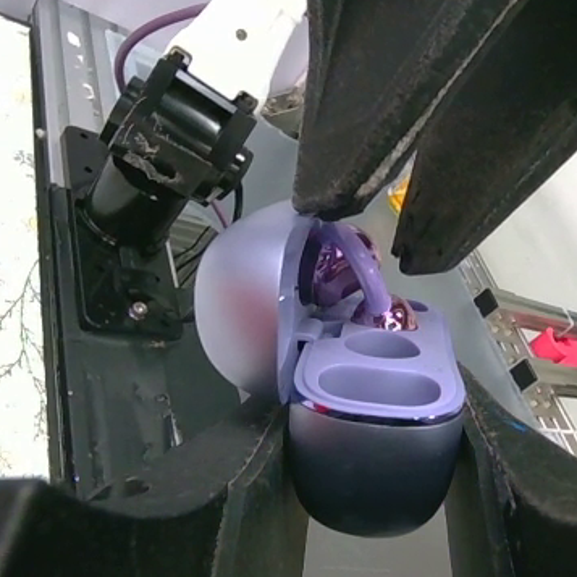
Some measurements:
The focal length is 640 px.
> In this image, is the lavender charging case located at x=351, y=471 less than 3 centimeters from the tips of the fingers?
no
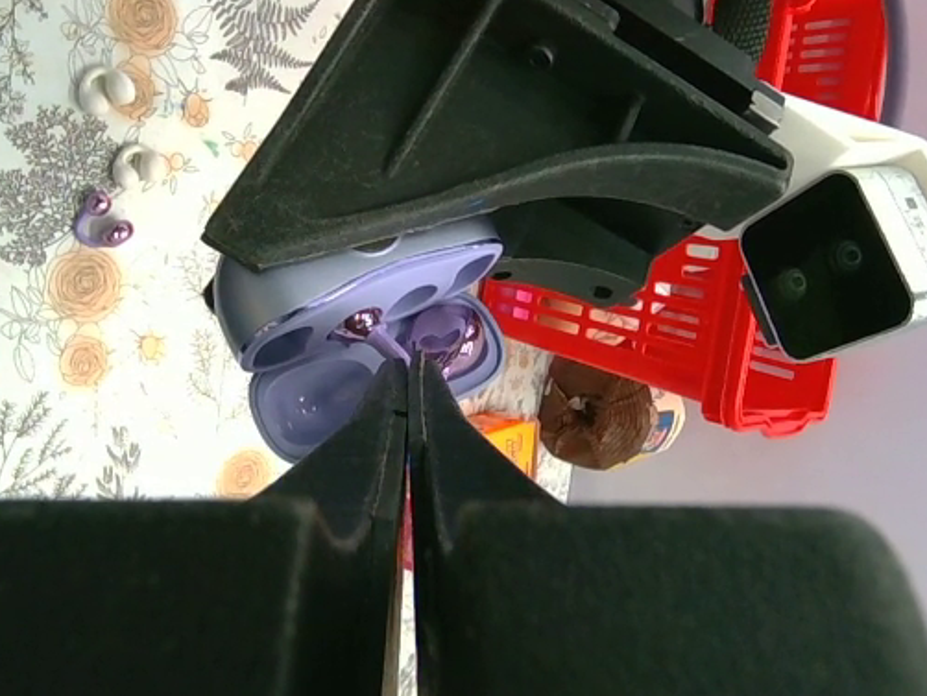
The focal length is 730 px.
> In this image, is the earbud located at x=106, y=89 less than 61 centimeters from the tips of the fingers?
yes
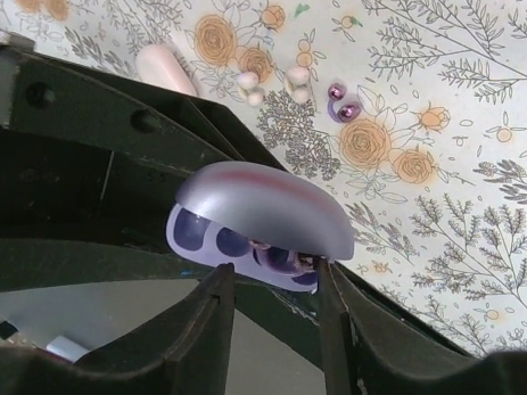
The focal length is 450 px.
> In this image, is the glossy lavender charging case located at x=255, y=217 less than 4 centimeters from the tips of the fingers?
yes
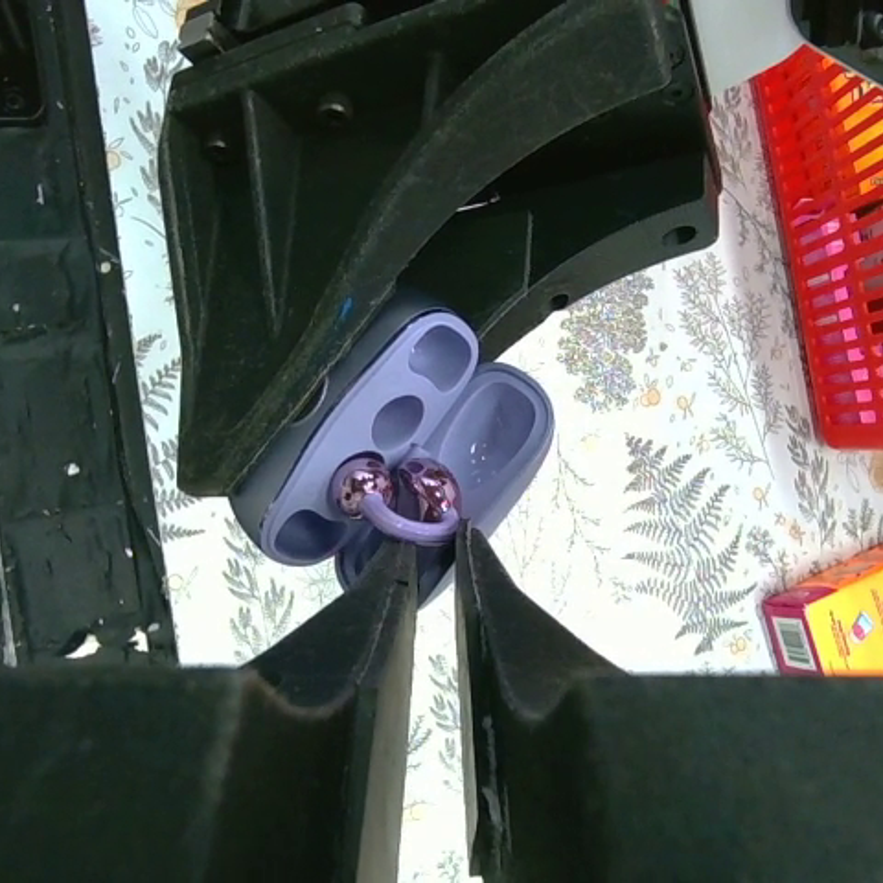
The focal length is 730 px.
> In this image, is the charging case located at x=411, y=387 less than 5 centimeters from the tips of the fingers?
yes
